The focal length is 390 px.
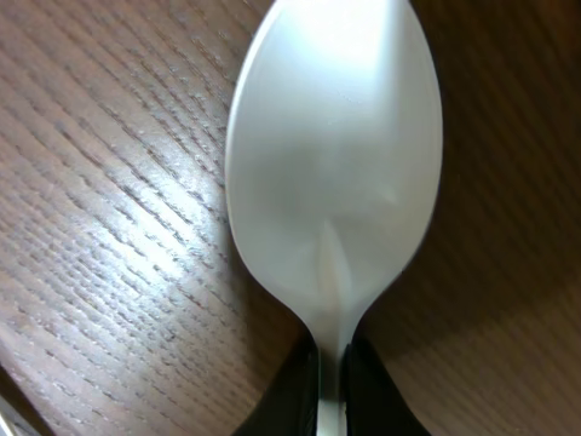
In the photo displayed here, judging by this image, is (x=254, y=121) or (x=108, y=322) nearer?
(x=254, y=121)

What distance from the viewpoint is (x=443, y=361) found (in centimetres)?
9.6

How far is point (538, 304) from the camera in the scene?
0.09m

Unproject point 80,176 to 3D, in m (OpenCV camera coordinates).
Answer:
(-0.041, -0.008, 0.081)

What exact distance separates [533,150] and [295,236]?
5.1 centimetres

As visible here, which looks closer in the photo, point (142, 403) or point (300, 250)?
point (300, 250)

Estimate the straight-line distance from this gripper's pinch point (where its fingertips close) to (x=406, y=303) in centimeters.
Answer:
2.4

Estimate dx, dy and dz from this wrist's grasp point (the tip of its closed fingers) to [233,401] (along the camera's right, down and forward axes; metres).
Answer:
(-0.023, 0.013, 0.008)

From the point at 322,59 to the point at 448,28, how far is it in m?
0.02

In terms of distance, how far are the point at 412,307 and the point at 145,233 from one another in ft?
0.20

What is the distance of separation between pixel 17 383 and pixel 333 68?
0.347ft

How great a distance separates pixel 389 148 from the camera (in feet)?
0.24

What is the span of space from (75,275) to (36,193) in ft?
0.06

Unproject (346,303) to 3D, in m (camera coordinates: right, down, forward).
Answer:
(0.012, 0.019, 0.085)

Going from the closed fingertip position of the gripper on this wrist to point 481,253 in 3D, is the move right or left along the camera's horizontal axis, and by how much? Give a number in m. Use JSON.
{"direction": "right", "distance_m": 0.034}

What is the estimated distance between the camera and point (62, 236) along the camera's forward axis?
0.284ft

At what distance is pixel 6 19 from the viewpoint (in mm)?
71

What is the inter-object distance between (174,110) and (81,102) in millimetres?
17

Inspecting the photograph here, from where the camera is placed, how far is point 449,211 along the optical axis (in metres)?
0.08

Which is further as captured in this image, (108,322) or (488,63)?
(108,322)

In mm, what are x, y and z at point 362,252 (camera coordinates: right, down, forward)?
(15, 7, 81)

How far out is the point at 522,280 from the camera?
8.6cm

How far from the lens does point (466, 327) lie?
0.09 m

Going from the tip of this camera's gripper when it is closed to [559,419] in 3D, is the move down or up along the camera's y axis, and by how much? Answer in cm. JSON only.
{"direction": "down", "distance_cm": 2.3}

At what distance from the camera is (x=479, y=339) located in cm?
9.3
